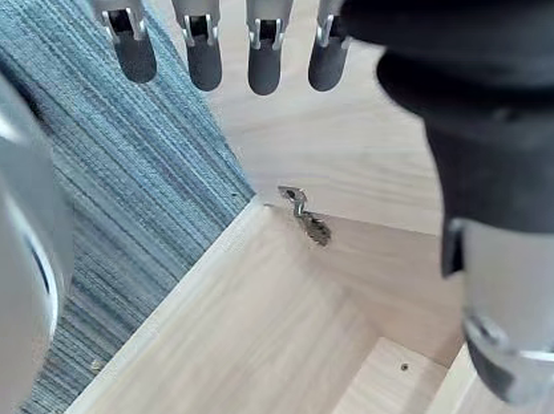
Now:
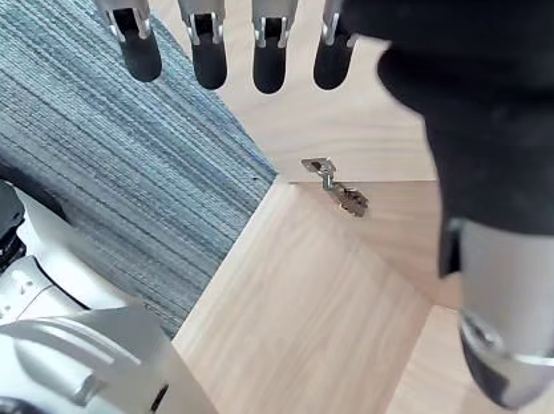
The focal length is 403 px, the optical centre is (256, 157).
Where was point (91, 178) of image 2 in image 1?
[81, 172]
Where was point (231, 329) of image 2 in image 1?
[189, 332]
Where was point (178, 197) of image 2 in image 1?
[160, 201]
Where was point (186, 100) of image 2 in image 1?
[182, 113]
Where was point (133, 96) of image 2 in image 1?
[133, 102]
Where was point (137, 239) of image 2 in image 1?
[115, 235]
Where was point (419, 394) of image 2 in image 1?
out of view
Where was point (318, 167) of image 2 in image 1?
[291, 196]
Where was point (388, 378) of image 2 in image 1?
[328, 400]
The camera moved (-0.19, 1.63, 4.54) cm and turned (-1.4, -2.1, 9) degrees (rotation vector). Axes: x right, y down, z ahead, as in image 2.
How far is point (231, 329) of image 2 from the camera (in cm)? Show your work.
Match in image 1: (189, 332)
Lens distortion: small
With the camera's turn undone = (189, 332) rotated by (1.4, 2.1, -9) degrees = (232, 327)
Disparity in y = 327 - 329 = -2 px, too small to triangulate
Depth by eye ~ 54.1 cm
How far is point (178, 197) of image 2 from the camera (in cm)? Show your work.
Match in image 1: (160, 201)
Lens distortion: small
With the camera's turn undone = (160, 201) rotated by (1.4, 2.1, -9) degrees = (183, 204)
Disparity in y = 204 - 197 = 7 px, too small to triangulate
Depth by eye ~ 59.4 cm
